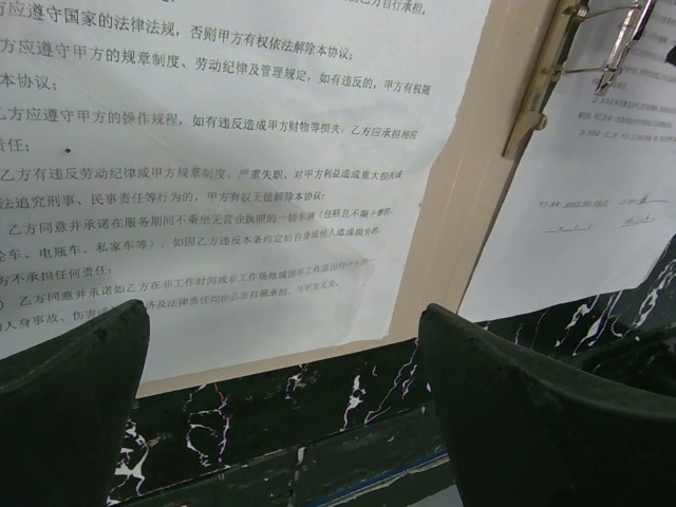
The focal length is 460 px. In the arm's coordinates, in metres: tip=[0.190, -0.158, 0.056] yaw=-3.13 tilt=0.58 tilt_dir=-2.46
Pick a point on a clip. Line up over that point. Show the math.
Clip: pixel (557, 55)
Where the gripper would land: (237, 257)
Gap right in the picture: about 0.146 m
Gap up in the picture: about 0.067 m
Picture right, in the arm's axes = (cos(yaw), sin(yaw)) = (cos(-3.13), sin(-3.13)) = (-1.000, -0.012)
Picture up, in the arm's axes = (-sin(yaw), cos(yaw)) = (0.012, -1.000)
Move = gap right * picture right + gap up * picture up = 0.146 * (-1.000, -0.012) + 0.067 * (0.012, -1.000) = (-0.145, -0.069) m
Target = tip + move = (0.190, -0.158) + (-0.145, -0.069) = (0.045, -0.227) m
Distance to move = sqrt((-0.145)^2 + (-0.069)^2) = 0.161 m
Lined up before the move (within 0.02 m)? 0.161 >= 0.02, so no
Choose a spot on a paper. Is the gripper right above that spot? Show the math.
Paper: pixel (619, 164)
Where the gripper would land: (237, 257)
Gap right in the picture: about 0.241 m
Gap up in the picture: about 0.002 m
Picture right, in the arm's axes = (cos(yaw), sin(yaw)) = (cos(-3.13), sin(-3.13)) = (-1.000, -0.012)
Picture up, in the arm's axes = (-sin(yaw), cos(yaw)) = (0.012, -1.000)
Move = gap right * picture right + gap up * picture up = 0.241 * (-1.000, -0.012) + 0.002 * (0.012, -1.000) = (-0.241, -0.005) m
Target = tip + move = (0.190, -0.158) + (-0.241, -0.005) = (-0.051, -0.163) m
Distance to move = sqrt((-0.241)^2 + (-0.005)^2) = 0.241 m
Lined up (within 0.02 m)? 0.241 >= 0.02, so no
